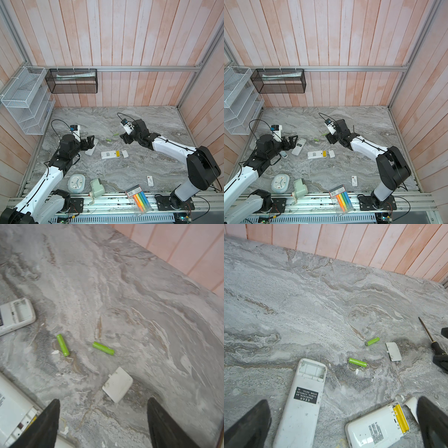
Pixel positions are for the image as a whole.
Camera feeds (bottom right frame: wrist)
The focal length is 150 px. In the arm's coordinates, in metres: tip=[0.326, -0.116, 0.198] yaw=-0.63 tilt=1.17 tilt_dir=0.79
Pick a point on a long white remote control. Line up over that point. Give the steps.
Long white remote control: pixel (302, 405)
Where the gripper would land: (301, 431)
Error right in the picture ≈ -0.004 m
Error up in the picture ≈ 0.032 m
Picture right, in the arm's axes = (cos(yaw), sin(yaw)) = (cos(-0.63), sin(-0.63)) = (0.808, -0.589)
Picture up, in the arm's axes = (-sin(yaw), cos(yaw)) = (0.589, 0.808)
Move = error right × picture right + error up × picture up = -0.004 × (0.808, -0.589) + 0.032 × (0.589, 0.808) = (0.016, 0.028) m
Goal = tip + move = (0.326, -0.116) + (0.016, 0.028) = (0.342, -0.088) m
Distance to move = √(0.016² + 0.028²) = 0.032 m
Lined up to begin with (within 0.02 m)? 0.032 ≥ 0.02, so no
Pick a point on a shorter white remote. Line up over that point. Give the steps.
Shorter white remote: pixel (376, 430)
Where the gripper would land: (301, 431)
Error right in the picture ≈ 0.128 m
Error up in the picture ≈ 0.004 m
Picture right, in the arm's axes = (cos(yaw), sin(yaw)) = (cos(-0.63), sin(-0.63)) = (0.808, -0.589)
Picture up, in the arm's axes = (-sin(yaw), cos(yaw)) = (0.589, 0.808)
Move = error right × picture right + error up × picture up = 0.128 × (0.808, -0.589) + 0.004 × (0.589, 0.808) = (0.106, -0.072) m
Goal = tip + move = (0.326, -0.116) + (0.106, -0.072) = (0.432, -0.188) m
Distance to move = √(0.106² + (-0.072)²) = 0.128 m
Lined up to begin with (within 0.02 m)? 0.128 ≥ 0.02, so no
